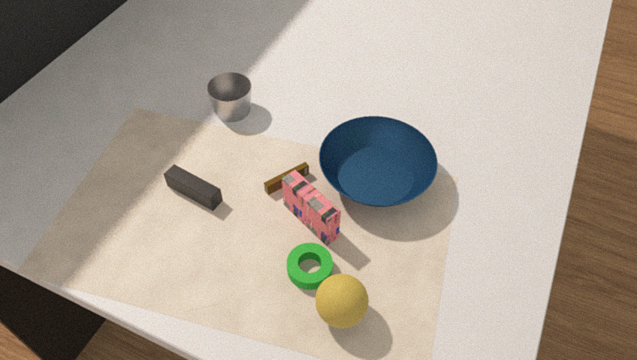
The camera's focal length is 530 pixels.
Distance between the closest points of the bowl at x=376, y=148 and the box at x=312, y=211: 3cm
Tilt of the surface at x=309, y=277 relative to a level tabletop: 0°
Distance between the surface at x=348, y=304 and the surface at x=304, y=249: 12cm
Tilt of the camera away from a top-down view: 39°
